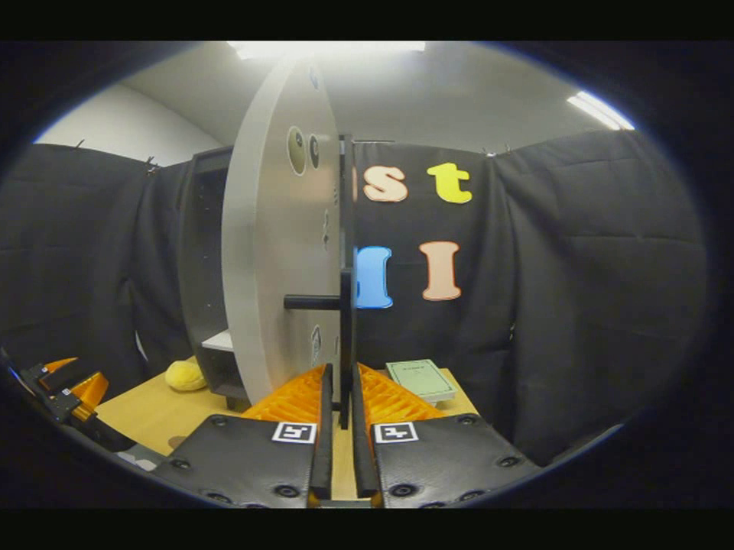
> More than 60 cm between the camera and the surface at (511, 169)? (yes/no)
yes
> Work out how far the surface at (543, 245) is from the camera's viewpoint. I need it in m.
That's 0.741 m.
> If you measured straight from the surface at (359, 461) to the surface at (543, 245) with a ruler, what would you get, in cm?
~95.9 cm
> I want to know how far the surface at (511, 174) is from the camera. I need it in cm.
Roughly 82.5 cm.
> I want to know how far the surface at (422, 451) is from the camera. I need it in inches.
The camera is 2.3 in from the surface at (422, 451).
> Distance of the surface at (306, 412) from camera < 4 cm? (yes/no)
no
